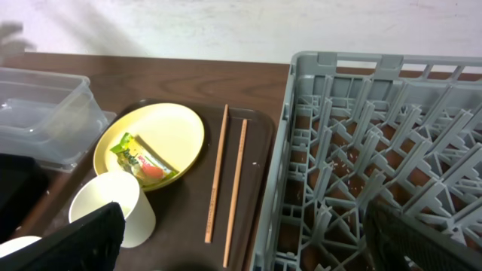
If I pad the canvas so the yellow plate @ (x=166, y=124) ends up centred, which side needs the extra padding, left or right? -> left
With x increasing rightward, is the step dx from the yellow plate @ (x=166, y=124) to the image centre positive? -> yes
